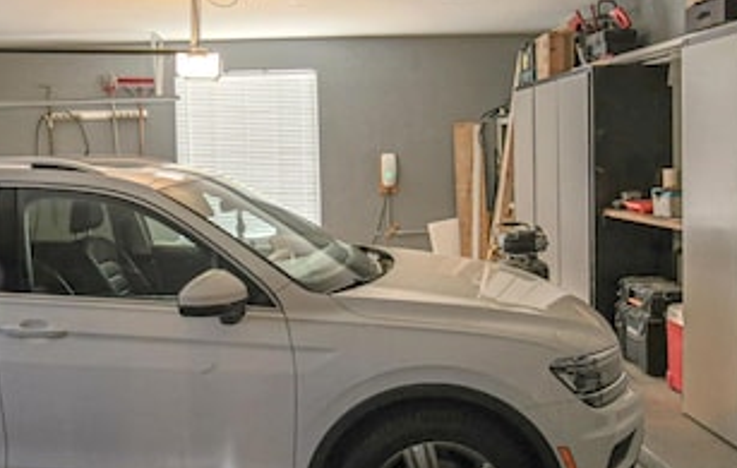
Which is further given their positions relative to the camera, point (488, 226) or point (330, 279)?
point (488, 226)

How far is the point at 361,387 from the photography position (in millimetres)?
2797

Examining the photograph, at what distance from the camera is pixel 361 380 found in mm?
2798

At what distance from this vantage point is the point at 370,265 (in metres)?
3.49

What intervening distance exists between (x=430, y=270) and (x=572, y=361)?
0.81 meters

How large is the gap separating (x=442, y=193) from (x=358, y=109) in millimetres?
1254

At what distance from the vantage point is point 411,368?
2.81 metres

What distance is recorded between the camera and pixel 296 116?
8.83 m

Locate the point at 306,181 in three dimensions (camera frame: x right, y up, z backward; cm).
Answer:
(-67, 56, -888)

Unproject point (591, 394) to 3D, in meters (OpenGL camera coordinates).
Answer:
(0.74, -0.54, -2.91)

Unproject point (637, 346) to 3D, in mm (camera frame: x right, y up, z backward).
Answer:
(1728, -725, -5627)

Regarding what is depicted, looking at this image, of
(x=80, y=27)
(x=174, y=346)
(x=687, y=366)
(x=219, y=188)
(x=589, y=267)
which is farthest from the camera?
(x=80, y=27)

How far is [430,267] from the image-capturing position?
3577 millimetres

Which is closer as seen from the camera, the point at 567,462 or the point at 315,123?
the point at 567,462

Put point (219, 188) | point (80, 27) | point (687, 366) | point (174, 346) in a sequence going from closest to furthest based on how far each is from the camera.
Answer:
1. point (174, 346)
2. point (219, 188)
3. point (687, 366)
4. point (80, 27)

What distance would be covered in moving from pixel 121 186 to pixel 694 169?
2891 mm

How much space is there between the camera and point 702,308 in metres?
4.36

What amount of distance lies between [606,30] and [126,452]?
14.9 feet

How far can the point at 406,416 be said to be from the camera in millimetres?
2832

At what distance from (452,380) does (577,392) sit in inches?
16.7

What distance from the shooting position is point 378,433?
2821 millimetres

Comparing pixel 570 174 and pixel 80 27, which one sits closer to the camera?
pixel 570 174

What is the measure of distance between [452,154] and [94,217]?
6.18 m
